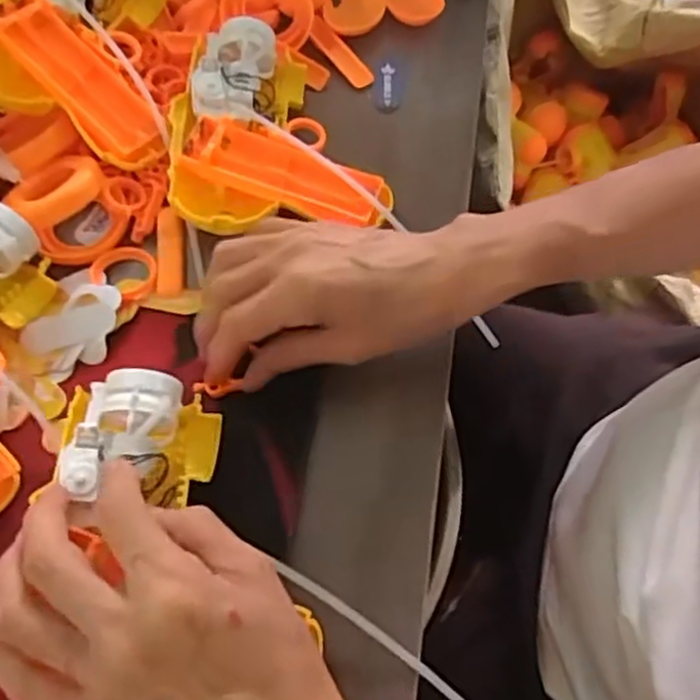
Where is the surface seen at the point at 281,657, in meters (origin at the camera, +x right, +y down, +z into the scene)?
(-0.024, 0.110, 0.274)

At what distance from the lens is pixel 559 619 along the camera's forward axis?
1.334 feet

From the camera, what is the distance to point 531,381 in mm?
510

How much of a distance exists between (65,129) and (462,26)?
26.2 cm

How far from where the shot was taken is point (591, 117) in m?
0.927

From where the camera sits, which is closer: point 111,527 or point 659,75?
point 111,527

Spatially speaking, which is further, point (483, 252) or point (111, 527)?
point (483, 252)

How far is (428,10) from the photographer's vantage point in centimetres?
47.0

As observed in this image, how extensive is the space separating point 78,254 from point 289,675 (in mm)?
254

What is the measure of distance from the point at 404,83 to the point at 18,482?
12.61 inches

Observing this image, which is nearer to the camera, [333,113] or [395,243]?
[395,243]

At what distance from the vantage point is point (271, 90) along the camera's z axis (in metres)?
0.433

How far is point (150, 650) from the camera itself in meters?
0.261

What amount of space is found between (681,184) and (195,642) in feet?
1.012

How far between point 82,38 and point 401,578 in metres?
0.341

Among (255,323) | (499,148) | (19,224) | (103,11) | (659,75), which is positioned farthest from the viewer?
(659,75)

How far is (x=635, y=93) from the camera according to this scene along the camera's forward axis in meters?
0.976

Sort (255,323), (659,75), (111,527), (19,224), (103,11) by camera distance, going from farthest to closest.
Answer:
(659,75), (103,11), (19,224), (255,323), (111,527)

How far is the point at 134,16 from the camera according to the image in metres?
0.435

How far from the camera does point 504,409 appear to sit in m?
0.512

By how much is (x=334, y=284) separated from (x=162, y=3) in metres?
0.251

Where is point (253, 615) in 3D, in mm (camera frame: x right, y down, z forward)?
(-35, 96, 276)

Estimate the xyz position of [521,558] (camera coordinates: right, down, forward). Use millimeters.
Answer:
(116, 137, 495)
